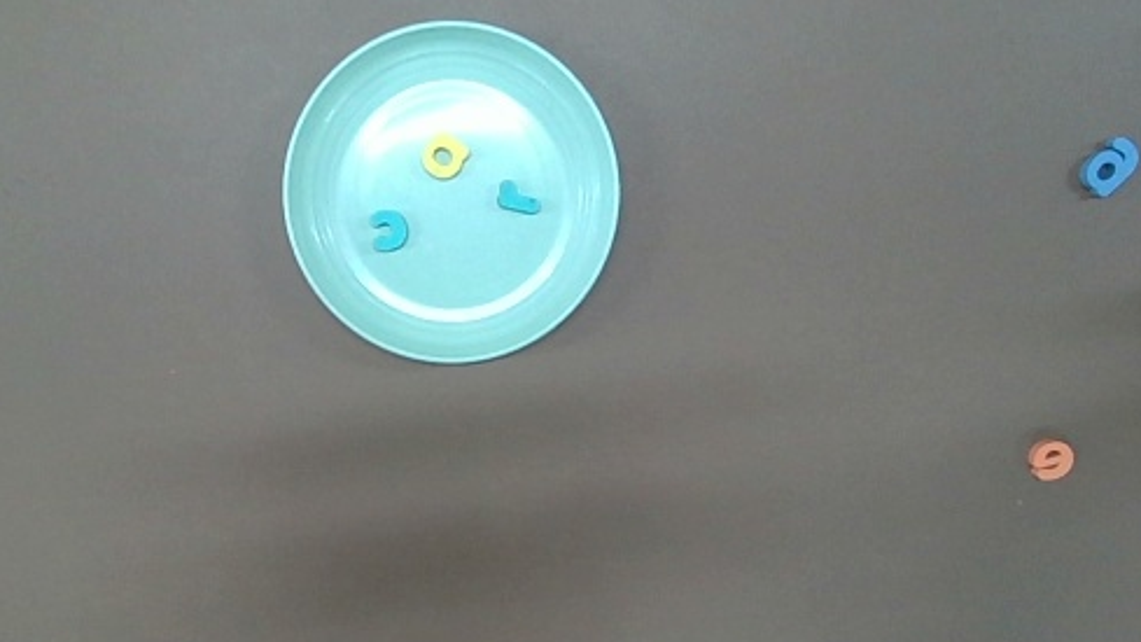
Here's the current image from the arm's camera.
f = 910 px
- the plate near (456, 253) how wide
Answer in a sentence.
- The plate near (456, 253) has a width of 19.6 cm.
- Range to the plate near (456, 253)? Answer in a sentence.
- The depth of the plate near (456, 253) is 55.5 cm.
